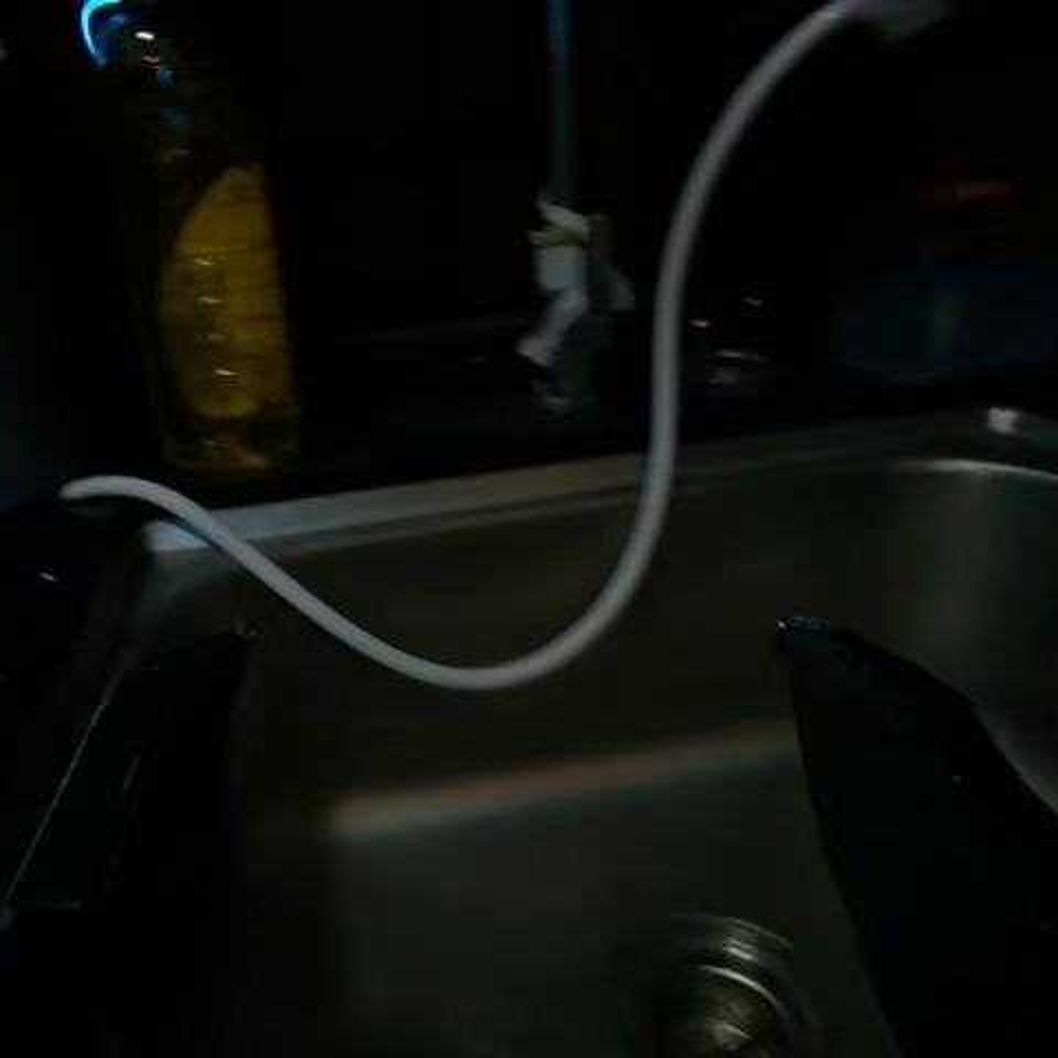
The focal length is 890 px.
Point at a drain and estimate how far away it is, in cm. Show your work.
Pixel: (708, 990)
Opposite edges: (620, 986), (796, 986)
Span in the image = 796 − 620 = 176 px
Real span ≈ 8.8 cm
Distance from the camera = focal length × real span / span in the image = 890 × 8.8 / 176 = 44.5 cm
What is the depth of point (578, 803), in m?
0.539
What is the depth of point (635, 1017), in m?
0.433
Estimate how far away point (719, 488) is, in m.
0.511
